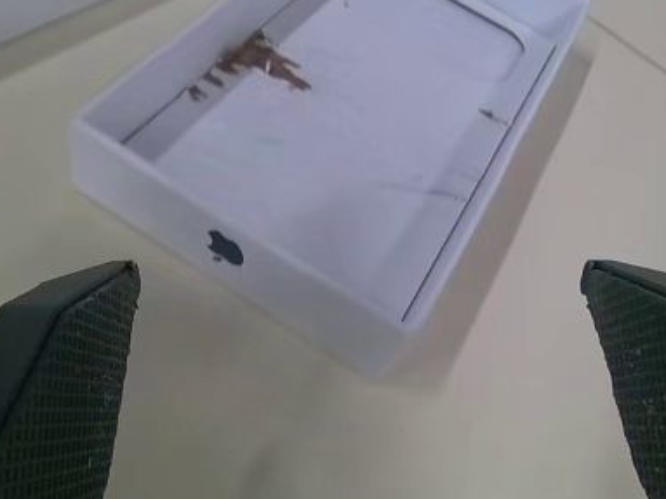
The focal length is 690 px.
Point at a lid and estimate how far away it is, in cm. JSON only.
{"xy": [327, 167], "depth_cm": 22.1}
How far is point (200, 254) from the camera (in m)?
0.182
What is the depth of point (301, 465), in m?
0.161
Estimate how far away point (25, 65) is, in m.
0.217
